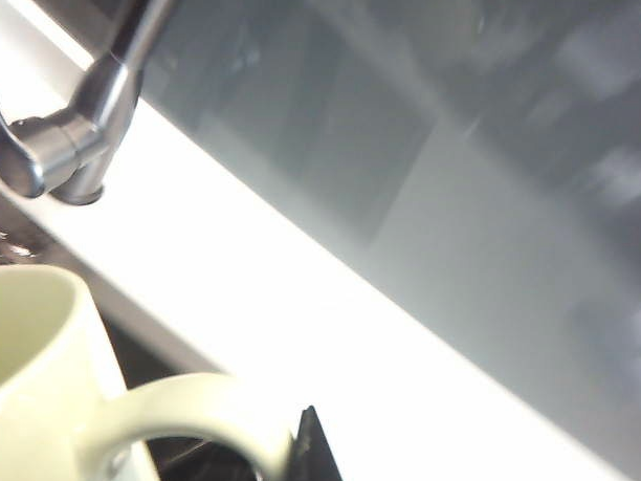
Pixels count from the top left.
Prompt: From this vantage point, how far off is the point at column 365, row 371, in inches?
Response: The camera is 17.8 inches from the point at column 365, row 371.

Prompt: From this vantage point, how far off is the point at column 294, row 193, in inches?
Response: The camera is 16.2 inches from the point at column 294, row 193.

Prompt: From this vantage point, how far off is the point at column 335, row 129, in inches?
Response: The camera is 14.2 inches from the point at column 335, row 129.

